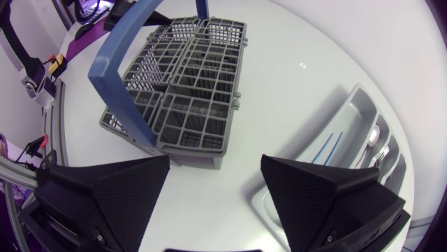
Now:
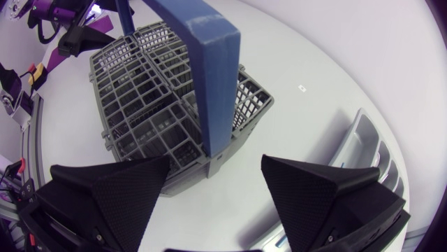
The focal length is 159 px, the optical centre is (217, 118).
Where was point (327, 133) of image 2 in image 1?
[326, 104]
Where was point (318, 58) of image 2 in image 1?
[319, 41]
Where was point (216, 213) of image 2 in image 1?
[223, 166]
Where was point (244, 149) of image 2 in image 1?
[248, 112]
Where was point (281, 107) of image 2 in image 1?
[282, 80]
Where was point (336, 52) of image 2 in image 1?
[338, 35]
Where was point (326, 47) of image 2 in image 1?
[328, 32]
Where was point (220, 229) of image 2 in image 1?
[226, 181]
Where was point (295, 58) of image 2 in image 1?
[296, 40]
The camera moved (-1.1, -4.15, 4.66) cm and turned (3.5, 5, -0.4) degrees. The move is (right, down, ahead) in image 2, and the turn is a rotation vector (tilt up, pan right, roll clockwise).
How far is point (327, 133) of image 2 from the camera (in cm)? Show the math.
In image 1: (326, 104)
Lens distortion: too large to triangulate
Estimated depth ≈ 27.1 cm
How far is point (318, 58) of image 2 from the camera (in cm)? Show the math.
In image 1: (319, 41)
Lens distortion: too large to triangulate
Estimated depth ≈ 40.4 cm
